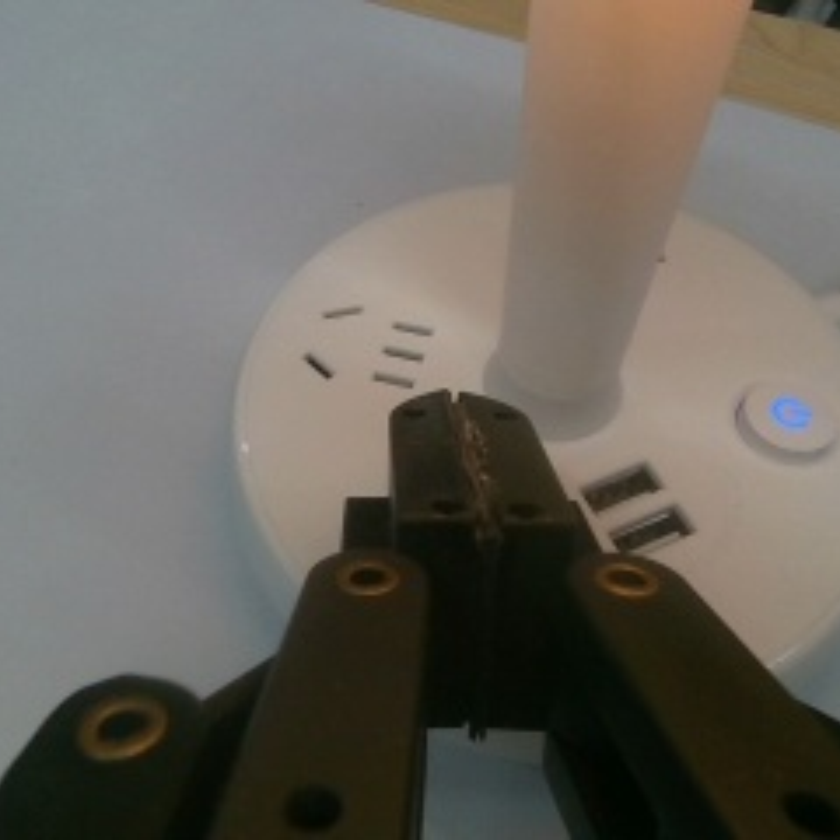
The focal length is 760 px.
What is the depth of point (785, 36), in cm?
29.1
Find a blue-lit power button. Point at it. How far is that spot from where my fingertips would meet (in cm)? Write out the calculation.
Where the fingertips would meet: at (436, 463), depth ≈ 11.2 cm
Blue-lit power button: at (789, 421), depth ≈ 12.8 cm
Ahead = object depth − fingertip depth = 12.8 − 11.2 = 1.6 cm
Right of the fingertips ≈ 6.1 cm
Down from the fingertips ≈ -0.6 cm
Distance = √(ahead² + right² + down²) = √(1.6² + 6.1² + (-0.6)²) = 6.3 cm
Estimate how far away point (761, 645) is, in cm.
10.9
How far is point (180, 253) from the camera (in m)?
0.201
